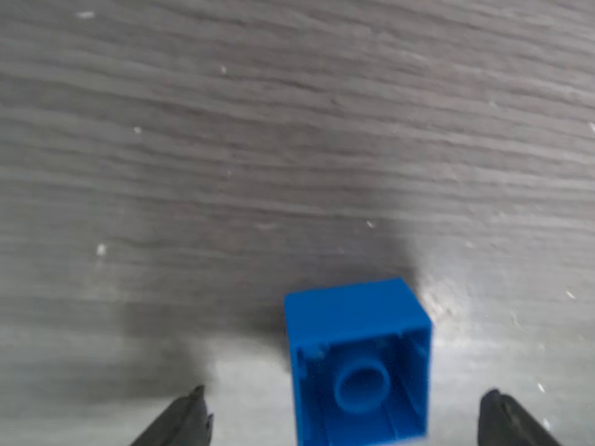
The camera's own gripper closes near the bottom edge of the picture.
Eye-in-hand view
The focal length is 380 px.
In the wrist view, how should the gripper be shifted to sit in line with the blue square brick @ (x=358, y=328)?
right 0.2 inches; up 1.1 inches

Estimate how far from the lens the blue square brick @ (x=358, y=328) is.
3.2 inches

